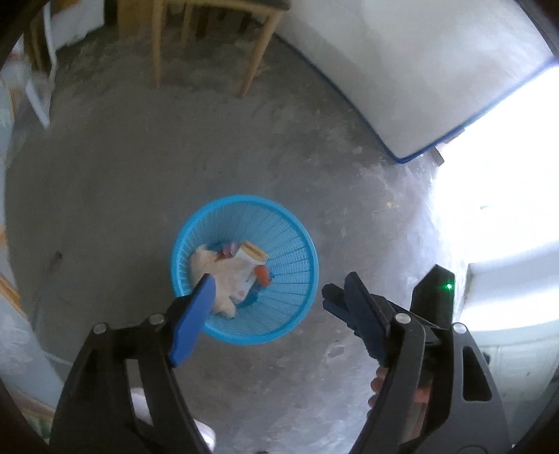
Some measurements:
Q1. Along the viewing direction, how far away is pixel (371,81)? Answer in centimeters. A rough figure will do. Answer in JSON.
A1. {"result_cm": 78}

Q2. Do you think pixel (336,336) or pixel (357,137) is closer to the camera? Answer in JSON.
A2. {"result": "pixel (336,336)"}

Q3. Depth reading at pixel (336,68)? Answer in centimeters. A rough figure will do. Answer in JSON.
A3. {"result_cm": 86}

Q4. Determine whether pixel (350,126) is located at a distance greater than 40 cm from the camera. Answer in JSON.
A4. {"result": true}

